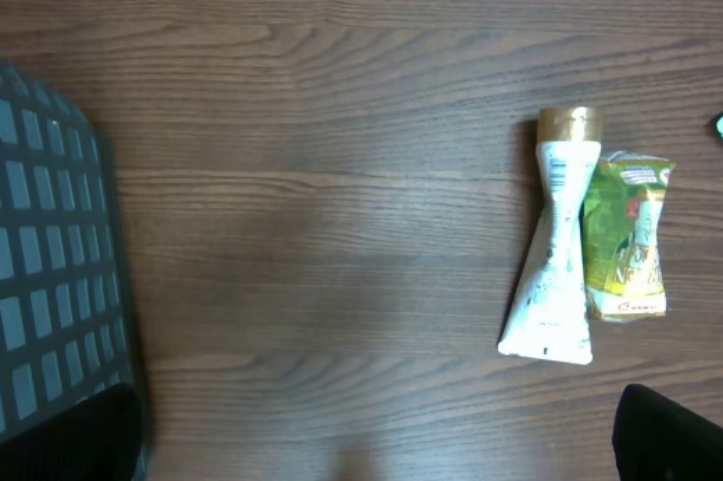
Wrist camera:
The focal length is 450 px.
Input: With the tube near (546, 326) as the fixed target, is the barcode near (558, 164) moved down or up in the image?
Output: down
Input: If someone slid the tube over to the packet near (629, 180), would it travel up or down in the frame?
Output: up
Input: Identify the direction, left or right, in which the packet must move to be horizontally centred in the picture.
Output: left
